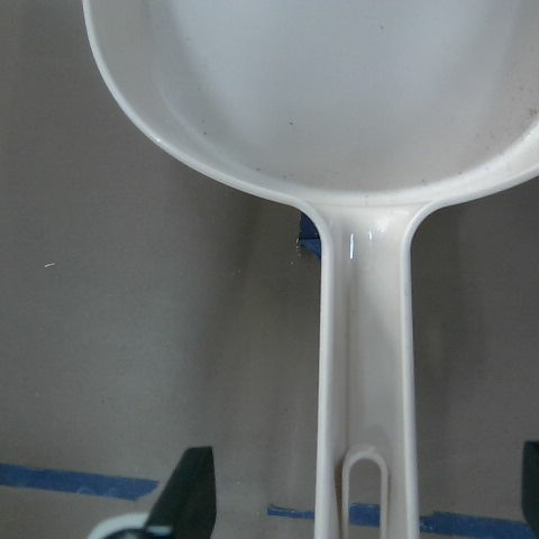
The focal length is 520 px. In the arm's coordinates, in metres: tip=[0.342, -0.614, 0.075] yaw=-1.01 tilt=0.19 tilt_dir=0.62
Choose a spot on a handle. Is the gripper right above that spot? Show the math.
Handle: at (366, 421)
Going straight down, the gripper lands at: (362, 448)
Gap right in the image ~ 0.002 m
Gap up in the image ~ 0.008 m
Image right, in the arm's axes = (cos(yaw), sin(yaw)) = (cos(-1.01), sin(-1.01)) = (0.532, -0.847)
Image up, in the arm's axes = (-sin(yaw), cos(yaw)) = (0.847, 0.532)
Move = gap right * image right + gap up * image up = 0.002 * (0.532, -0.847) + 0.008 * (0.847, 0.532) = (0.008, 0.003) m
Goal = tip + move = (0.342, -0.614) + (0.008, 0.003) = (0.350, -0.611) m
Distance to move = sqrt(0.008**2 + 0.003**2) = 0.009 m
Lined up (within 0.02 m)? 0.009 < 0.02, so yes
